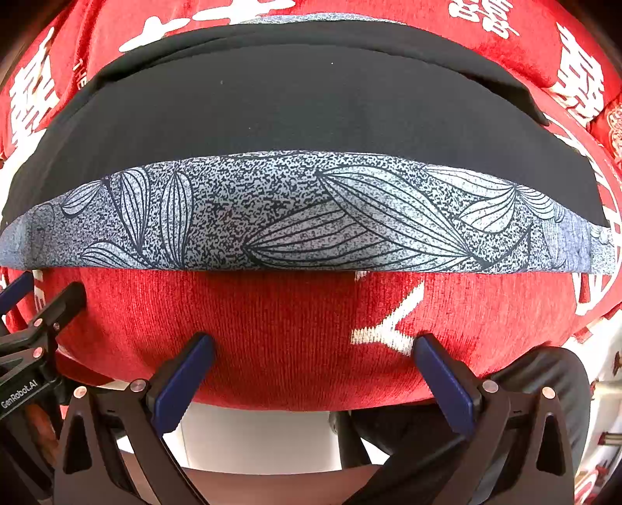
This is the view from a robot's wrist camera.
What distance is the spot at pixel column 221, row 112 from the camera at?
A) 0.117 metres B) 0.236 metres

A

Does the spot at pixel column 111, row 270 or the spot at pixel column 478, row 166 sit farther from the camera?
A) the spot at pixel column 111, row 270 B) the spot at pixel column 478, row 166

B

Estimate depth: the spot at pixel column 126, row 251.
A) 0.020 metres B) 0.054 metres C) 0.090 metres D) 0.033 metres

C

